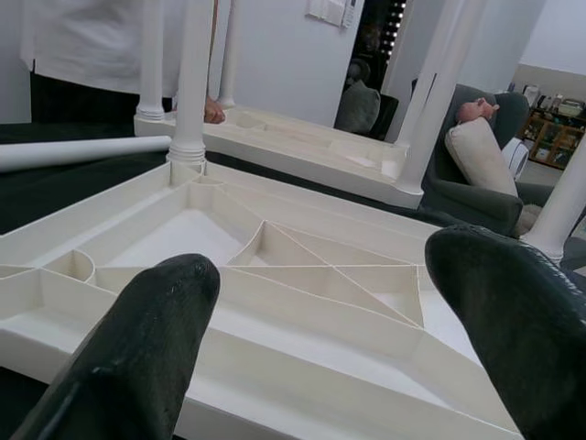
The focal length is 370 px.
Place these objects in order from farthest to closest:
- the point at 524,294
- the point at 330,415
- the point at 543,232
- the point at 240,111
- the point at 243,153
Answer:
the point at 240,111 → the point at 243,153 → the point at 543,232 → the point at 330,415 → the point at 524,294

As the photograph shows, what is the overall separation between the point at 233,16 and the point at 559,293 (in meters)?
0.890

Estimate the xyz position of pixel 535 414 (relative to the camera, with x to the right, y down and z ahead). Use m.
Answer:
(0.045, 0.037, 0.067)

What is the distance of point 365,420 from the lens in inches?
7.47

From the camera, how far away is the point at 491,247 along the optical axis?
7.9 cm

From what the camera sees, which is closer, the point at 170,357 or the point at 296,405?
the point at 170,357

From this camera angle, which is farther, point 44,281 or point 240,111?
point 240,111

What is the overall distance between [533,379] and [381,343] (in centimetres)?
19.7

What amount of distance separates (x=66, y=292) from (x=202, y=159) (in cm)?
32.0

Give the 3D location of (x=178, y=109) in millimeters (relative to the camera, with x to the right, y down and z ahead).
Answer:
(-146, -132, 487)

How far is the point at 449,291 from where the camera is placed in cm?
9.6

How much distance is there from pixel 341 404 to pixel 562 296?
0.158 meters

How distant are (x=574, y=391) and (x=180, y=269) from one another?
3.01 inches

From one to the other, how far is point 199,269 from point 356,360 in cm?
18.6

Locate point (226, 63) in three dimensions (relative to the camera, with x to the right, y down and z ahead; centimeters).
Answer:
(-14.4, -33.6, 85.3)

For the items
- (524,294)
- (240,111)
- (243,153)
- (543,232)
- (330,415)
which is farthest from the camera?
(240,111)

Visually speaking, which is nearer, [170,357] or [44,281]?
[170,357]

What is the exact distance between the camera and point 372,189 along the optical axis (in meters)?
0.613

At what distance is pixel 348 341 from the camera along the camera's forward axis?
0.845 ft

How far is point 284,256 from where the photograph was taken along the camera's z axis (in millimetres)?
346

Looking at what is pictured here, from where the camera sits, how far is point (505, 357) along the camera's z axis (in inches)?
2.91

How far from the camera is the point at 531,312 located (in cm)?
6.6

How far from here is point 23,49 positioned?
77.1cm
